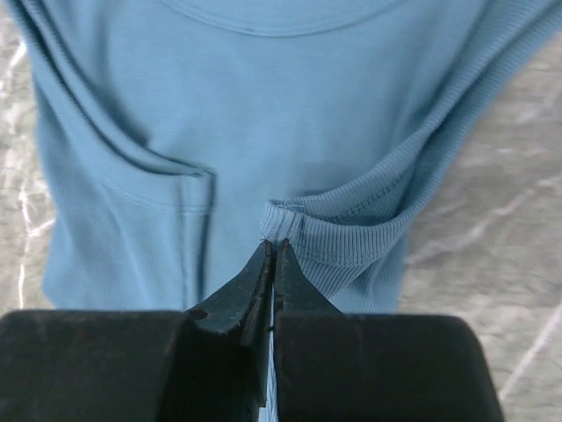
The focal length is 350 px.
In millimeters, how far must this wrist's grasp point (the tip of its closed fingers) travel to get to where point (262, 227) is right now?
19

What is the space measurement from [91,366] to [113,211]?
16.5 centimetres

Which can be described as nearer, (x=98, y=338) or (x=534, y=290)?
(x=98, y=338)

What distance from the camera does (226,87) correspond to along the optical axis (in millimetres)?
163

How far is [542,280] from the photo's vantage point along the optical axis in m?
0.175

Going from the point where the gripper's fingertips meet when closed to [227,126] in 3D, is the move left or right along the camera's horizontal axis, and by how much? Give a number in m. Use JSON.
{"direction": "left", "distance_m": 0.023}

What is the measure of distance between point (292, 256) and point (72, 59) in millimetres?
145

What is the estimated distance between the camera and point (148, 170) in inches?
6.76

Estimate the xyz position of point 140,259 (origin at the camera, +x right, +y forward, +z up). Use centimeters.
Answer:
(-7.8, 18.4, -2.7)

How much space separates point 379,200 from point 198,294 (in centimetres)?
10.8

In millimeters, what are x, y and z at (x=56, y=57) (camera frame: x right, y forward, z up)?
(-112, 165, 73)

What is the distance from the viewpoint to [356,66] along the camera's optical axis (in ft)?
0.508

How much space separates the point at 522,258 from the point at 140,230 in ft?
0.645

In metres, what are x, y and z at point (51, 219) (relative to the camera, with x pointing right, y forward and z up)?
(-0.137, 0.197, -0.006)

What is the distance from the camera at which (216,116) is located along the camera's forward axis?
16.5cm

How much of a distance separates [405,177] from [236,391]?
0.126 meters

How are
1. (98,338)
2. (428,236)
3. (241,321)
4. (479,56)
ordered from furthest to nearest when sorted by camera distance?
1. (428,236)
2. (479,56)
3. (241,321)
4. (98,338)

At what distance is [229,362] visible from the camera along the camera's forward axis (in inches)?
2.01

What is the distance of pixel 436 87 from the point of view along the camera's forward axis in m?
0.153

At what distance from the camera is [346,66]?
15.5 cm

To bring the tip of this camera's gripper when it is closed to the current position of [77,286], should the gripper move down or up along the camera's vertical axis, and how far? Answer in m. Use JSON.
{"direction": "down", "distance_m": 0.024}

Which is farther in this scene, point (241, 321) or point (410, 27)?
point (410, 27)

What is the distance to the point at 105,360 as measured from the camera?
0.031 metres

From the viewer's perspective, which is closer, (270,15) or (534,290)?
(270,15)

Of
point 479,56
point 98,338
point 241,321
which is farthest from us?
point 479,56

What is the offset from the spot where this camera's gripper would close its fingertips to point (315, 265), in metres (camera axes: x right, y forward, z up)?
(0.018, 0.012, -0.007)

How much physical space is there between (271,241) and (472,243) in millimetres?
103
